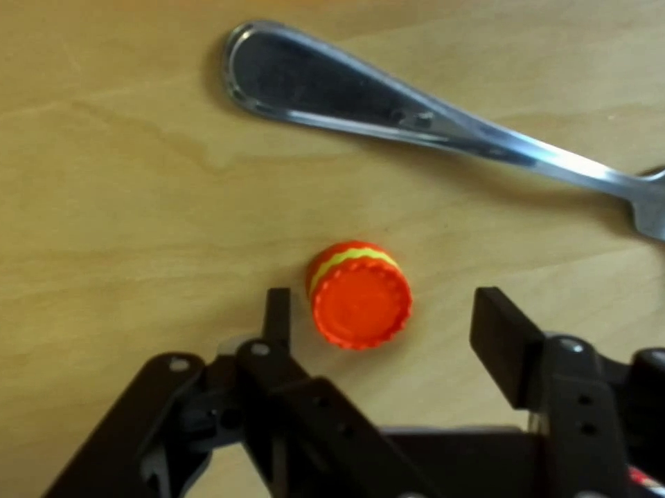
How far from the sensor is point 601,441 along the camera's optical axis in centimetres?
8.7

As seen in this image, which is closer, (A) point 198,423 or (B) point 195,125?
(A) point 198,423

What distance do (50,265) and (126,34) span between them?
0.074 m

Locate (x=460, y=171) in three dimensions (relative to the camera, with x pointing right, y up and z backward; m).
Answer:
(0.040, 0.024, -0.163)

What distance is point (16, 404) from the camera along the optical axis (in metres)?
0.173

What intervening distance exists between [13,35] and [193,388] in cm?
10.2

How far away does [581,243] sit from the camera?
7.16 inches

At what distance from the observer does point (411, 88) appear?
0.480 ft

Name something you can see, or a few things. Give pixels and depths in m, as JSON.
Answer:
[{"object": "yellow chip", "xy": [364, 254], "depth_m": 0.158}, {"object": "fork", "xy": [436, 128], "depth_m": 0.151}, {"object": "red chip", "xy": [364, 304], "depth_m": 0.159}]

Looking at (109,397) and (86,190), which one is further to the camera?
(109,397)

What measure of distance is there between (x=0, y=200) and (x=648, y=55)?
19.5cm

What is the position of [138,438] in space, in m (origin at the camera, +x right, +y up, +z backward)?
(-0.035, -0.034, -0.089)

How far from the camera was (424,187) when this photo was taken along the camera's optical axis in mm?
163

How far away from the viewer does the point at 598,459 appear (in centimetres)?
8.1

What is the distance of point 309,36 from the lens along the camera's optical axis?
0.137m

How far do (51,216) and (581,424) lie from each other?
0.144 metres

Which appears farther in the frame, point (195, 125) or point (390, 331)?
point (390, 331)

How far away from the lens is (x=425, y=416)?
205 millimetres
